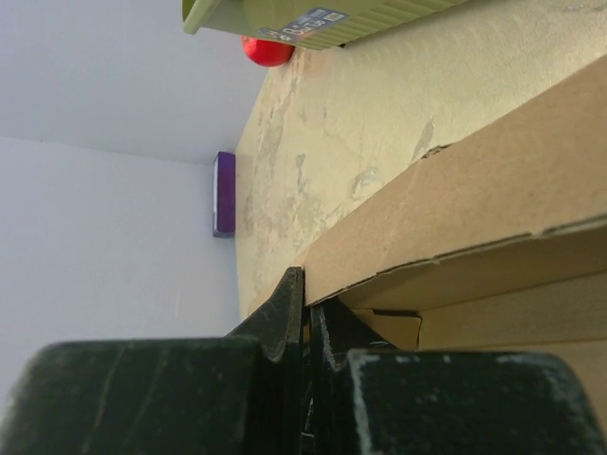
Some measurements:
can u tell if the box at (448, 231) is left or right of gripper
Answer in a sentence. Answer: The side of the gripper that the box at (448, 231) is on is the right.
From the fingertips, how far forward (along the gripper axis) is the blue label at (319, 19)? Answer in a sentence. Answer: Looking down the gripper's axis, the fingertips are behind the blue label at (319, 19) by 9 in.
